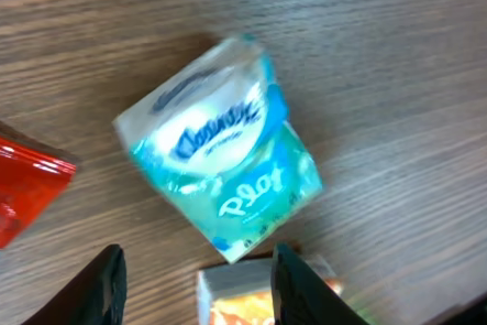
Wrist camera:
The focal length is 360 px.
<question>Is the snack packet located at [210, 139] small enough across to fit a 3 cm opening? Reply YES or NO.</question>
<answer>NO.</answer>
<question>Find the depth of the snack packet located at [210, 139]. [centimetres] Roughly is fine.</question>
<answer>About 10 cm.</answer>
